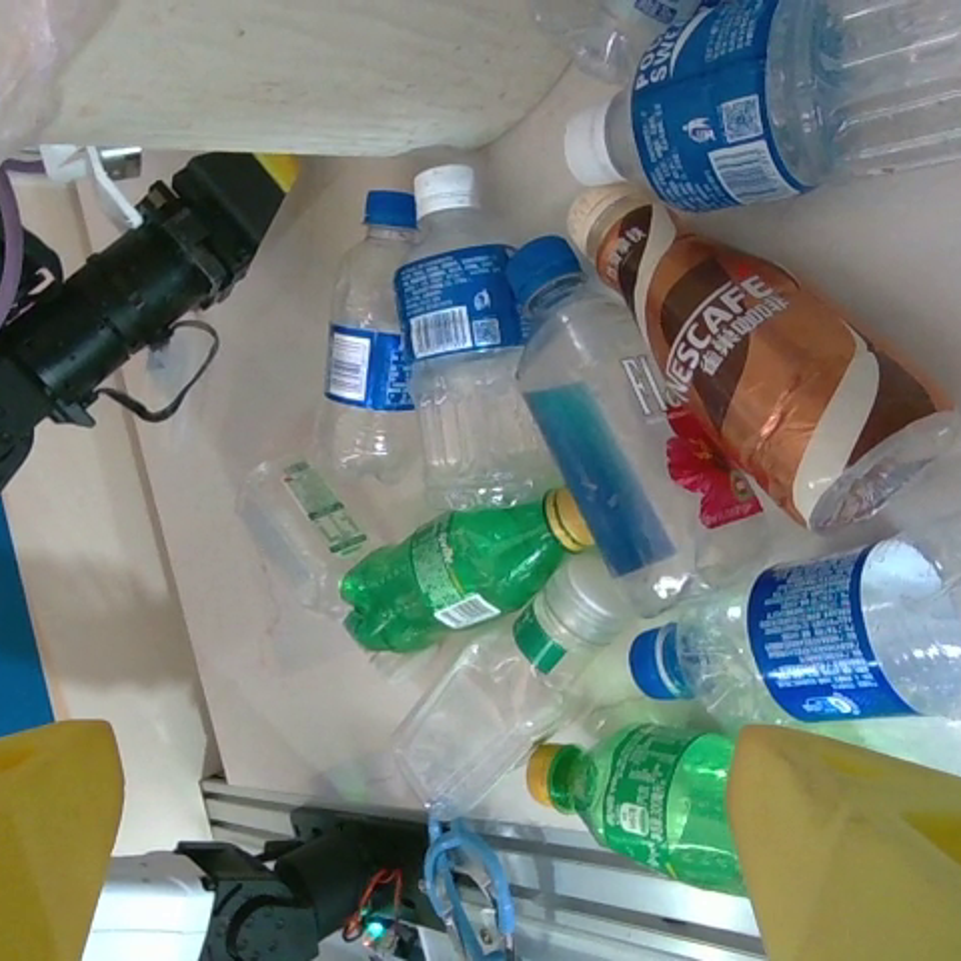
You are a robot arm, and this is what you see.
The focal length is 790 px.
Question: If you ran np.flipud on the photo, which side would the green bottle seen at x=647, y=789 appear on, right or left? Answer in JSON.
Answer: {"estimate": "right"}

Question: If someone named the wrong side of the green bottle seen at x=647, y=789 for the white cap seen at x=443, y=189 from the camera's view, which side would the error say: right or left? Answer in JSON.
Answer: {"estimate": "right"}

Question: Suppose the gripper picks items starting from the bottom of the frame and working up. Which of the yellow cap seen at x=563, y=511 or the white cap seen at x=443, y=189 does it pick second? Answer in JSON.
Answer: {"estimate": "the white cap"}

Question: A caption banner slides in from one edge of the photo. From which edge, top or bottom, must it come to cover the white cap seen at x=443, y=189 before the yellow cap seen at x=563, y=511? Answer in JSON.
Answer: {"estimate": "top"}

